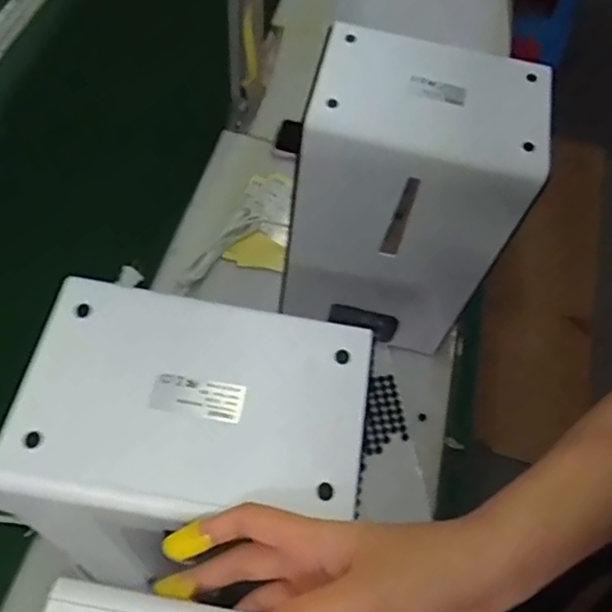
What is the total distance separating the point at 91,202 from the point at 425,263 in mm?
680

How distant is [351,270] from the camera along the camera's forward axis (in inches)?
26.19

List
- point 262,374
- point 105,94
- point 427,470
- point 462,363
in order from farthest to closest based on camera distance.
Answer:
1. point 105,94
2. point 462,363
3. point 427,470
4. point 262,374

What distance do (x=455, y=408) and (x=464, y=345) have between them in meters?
0.08

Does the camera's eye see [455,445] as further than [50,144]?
No

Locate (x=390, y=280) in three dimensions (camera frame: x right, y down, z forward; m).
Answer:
(0.090, -0.028, 0.663)

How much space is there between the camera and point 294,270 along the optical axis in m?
0.69

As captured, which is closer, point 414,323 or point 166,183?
point 414,323

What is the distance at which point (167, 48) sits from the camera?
0.96m

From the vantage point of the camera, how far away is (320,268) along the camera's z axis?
26.67 inches

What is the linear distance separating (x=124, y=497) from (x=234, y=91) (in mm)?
759

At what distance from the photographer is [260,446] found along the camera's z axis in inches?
18.58

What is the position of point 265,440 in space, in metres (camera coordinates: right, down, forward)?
(-0.031, 0.102, 0.470)

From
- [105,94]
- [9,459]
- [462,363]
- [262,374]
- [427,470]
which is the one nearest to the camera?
[9,459]

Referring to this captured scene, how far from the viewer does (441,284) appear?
652 millimetres

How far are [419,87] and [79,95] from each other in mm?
678

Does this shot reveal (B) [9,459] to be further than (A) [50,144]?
No

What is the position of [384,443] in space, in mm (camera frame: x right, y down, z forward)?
(92, 160, 724)

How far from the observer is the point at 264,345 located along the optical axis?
429 mm

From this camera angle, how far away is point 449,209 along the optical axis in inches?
21.47

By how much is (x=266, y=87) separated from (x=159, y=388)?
811mm

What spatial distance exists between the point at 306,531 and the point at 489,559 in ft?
0.29

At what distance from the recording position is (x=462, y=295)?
26.23 inches
